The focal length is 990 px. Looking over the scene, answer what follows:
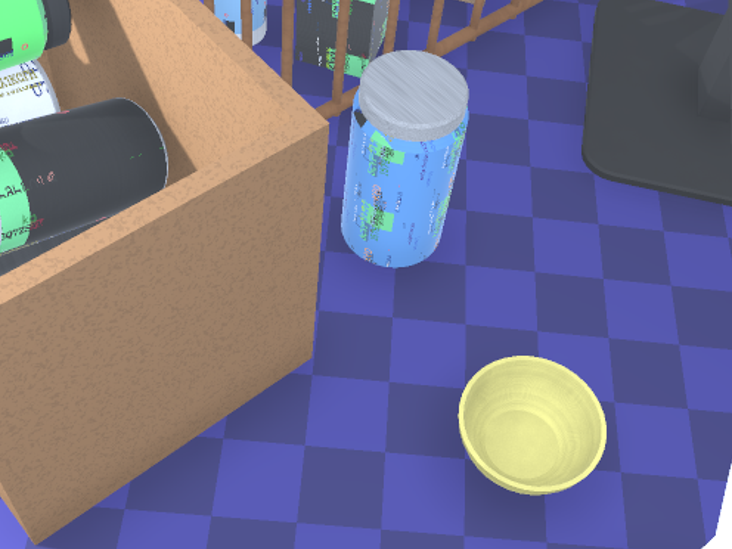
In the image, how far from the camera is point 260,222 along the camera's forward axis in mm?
492

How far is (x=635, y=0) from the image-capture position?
876mm

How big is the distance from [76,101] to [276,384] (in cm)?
26.0

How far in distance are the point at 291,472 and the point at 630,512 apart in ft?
0.693

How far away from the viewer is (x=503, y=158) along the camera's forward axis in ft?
2.519

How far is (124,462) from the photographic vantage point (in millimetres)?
572

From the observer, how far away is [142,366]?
1.675 ft

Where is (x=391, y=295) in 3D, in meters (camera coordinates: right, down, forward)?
(0.018, 0.015, 0.685)

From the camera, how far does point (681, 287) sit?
711 millimetres

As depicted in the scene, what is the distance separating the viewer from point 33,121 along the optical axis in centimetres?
56.1

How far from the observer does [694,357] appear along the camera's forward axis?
676 millimetres

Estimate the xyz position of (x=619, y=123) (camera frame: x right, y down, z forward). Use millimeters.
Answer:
(202, -121, 787)

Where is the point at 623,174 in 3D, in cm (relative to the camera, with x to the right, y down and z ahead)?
(19.7, -7.6, 75.6)

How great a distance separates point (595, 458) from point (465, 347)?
0.122 meters

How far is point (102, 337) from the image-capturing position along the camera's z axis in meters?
0.467

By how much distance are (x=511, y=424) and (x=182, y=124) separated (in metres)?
0.275
